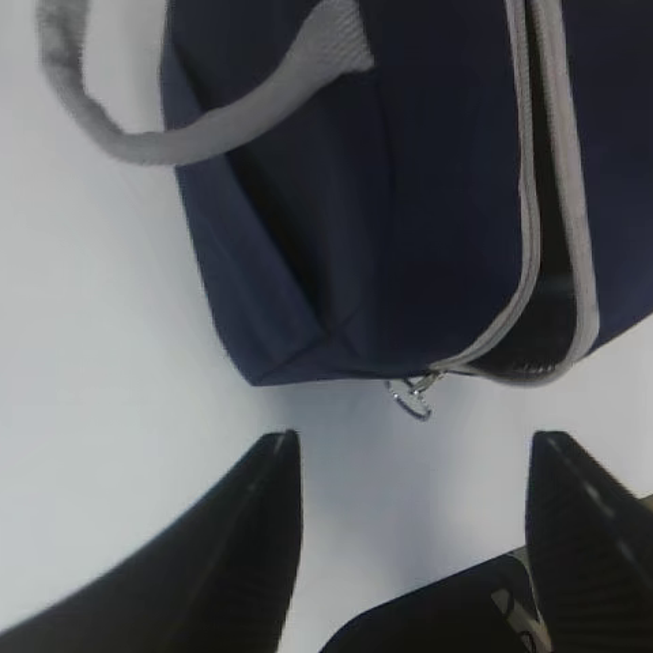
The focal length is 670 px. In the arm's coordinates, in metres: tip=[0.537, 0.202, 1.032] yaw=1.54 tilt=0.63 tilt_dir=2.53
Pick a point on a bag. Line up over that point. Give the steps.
Bag: at (431, 178)
Going straight down, the gripper lands at: (225, 425)
Gap right in the image ~ 0.024 m
Gap up in the image ~ 0.074 m
Image right, in the arm's axes = (cos(yaw), sin(yaw)) = (cos(1.54), sin(1.54)) = (0.031, 1.000)
Image up, in the arm's axes = (-sin(yaw), cos(yaw)) = (-1.000, 0.031)
Move = gap right * image right + gap up * image up = 0.024 * (0.031, 1.000) + 0.074 * (-1.000, 0.031) = (-0.073, 0.026) m
Target = tip + move = (0.537, 0.202) + (-0.073, 0.026) = (0.464, 0.228) m
Length of the move = sqrt((-0.073)**2 + 0.026**2) = 0.077 m
Already lined up (within 0.02 m)? 0.077 >= 0.02, so no
